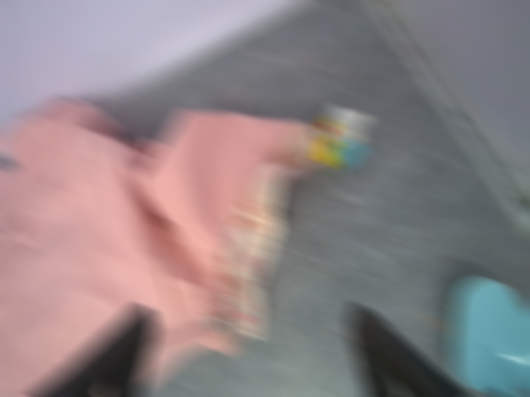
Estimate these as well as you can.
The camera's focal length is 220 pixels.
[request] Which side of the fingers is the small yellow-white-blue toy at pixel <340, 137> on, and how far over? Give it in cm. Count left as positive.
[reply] -10.2
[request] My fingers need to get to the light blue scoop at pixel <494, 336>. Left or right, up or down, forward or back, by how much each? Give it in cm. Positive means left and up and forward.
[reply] -21.5, -10.8, +5.7
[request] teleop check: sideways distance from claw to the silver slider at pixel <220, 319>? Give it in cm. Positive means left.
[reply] +2.7
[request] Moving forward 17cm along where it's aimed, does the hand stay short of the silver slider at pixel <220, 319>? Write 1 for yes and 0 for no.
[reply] 0
